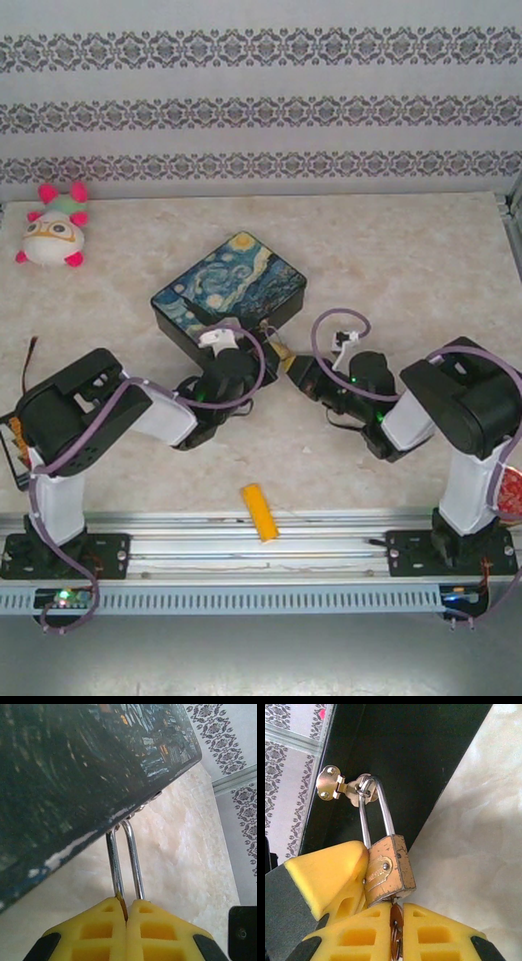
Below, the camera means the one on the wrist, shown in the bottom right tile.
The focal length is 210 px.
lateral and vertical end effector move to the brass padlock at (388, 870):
3 mm to the left, then 20 mm up
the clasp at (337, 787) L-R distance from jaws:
33 mm to the left
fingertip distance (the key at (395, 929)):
11 mm
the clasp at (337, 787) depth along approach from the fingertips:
55 mm
